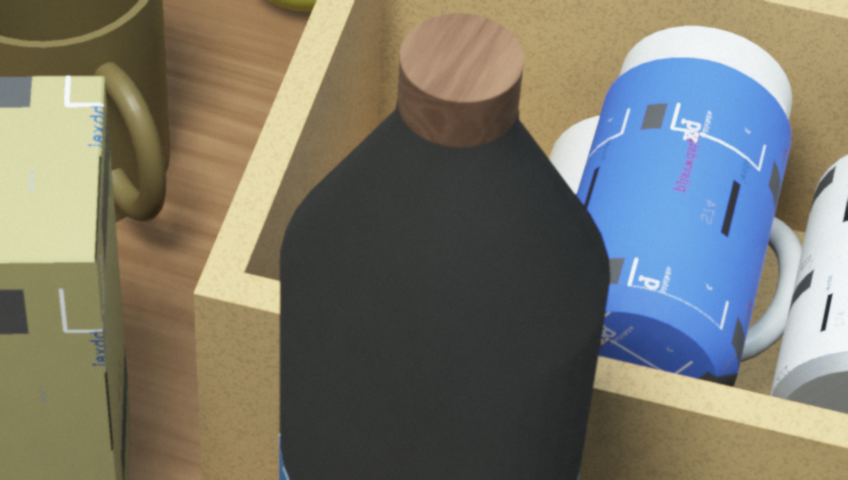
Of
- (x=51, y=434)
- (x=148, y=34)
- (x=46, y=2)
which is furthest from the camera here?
(x=46, y=2)

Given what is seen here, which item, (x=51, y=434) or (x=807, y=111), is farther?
(x=807, y=111)

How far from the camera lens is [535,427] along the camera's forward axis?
0.653m

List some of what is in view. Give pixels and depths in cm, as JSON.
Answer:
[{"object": "jar", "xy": [687, 197], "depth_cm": 80.7}]

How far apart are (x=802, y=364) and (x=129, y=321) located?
0.265m

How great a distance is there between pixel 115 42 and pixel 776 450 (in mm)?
287

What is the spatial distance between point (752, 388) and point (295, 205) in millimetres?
191

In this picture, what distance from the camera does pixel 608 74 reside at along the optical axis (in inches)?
36.96

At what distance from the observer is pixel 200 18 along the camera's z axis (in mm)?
1041

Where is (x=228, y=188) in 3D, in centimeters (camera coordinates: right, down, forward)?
(-7.7, -2.0, 98.1)

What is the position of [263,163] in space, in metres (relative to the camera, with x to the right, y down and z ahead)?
(-0.054, -0.026, 0.830)

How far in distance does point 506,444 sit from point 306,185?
240 mm

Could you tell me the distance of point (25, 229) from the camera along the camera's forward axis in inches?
28.71

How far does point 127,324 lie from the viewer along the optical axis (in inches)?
36.81

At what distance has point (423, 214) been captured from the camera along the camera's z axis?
61.3cm

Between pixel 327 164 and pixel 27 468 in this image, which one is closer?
pixel 27 468

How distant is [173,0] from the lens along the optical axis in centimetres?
104.8

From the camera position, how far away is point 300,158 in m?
0.850
